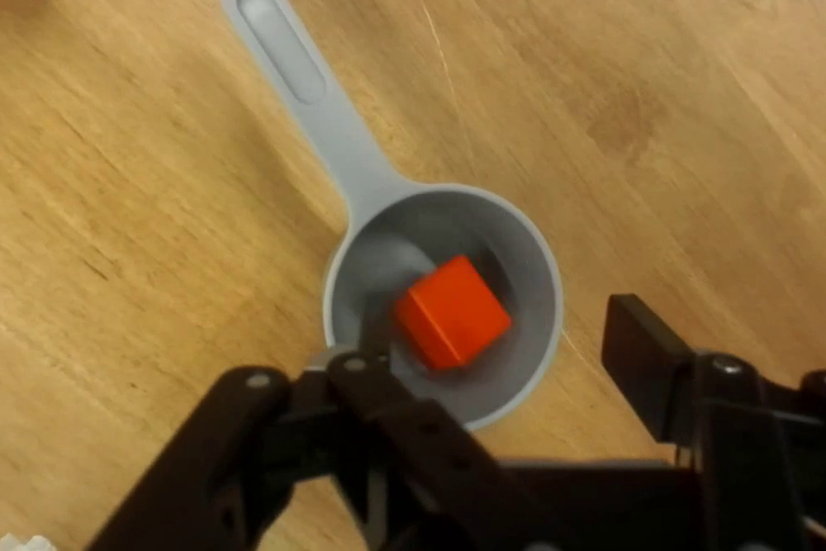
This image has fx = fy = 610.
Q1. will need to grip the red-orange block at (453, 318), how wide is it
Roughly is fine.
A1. 0.04m

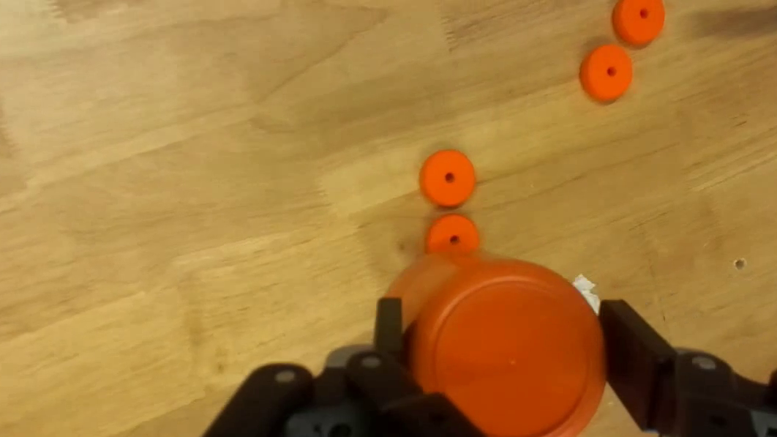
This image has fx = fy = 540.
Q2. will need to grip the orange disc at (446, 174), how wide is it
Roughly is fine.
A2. 0.04m

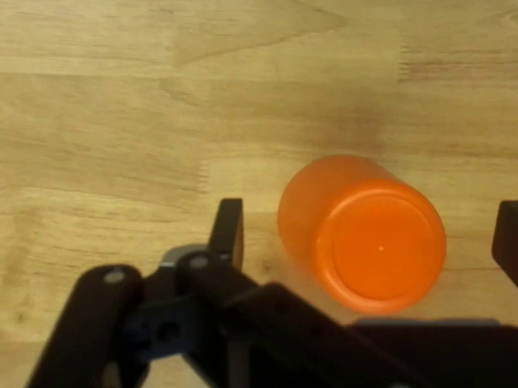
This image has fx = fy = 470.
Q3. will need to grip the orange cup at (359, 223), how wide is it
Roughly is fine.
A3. 0.05m

